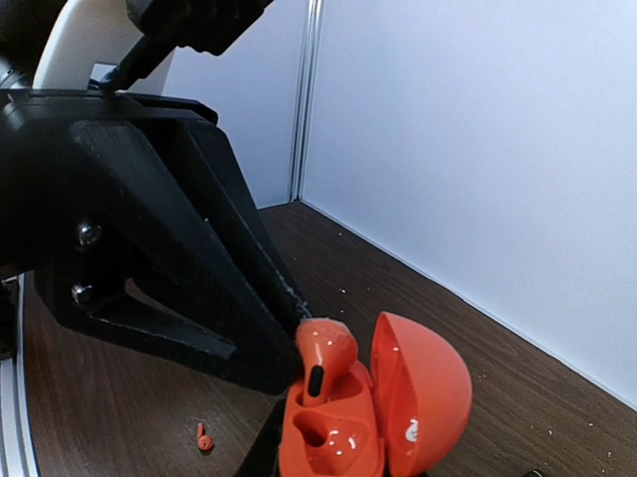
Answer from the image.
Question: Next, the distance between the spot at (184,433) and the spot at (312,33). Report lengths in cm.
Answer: Around 86.9 centimeters

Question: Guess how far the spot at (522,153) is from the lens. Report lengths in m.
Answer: Around 0.481 meters

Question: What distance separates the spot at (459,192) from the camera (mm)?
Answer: Around 589 millimeters

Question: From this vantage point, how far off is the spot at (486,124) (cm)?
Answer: Around 51.6 centimeters

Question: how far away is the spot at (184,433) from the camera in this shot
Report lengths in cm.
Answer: Around 31.0 centimeters

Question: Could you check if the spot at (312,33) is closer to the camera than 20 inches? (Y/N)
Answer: N

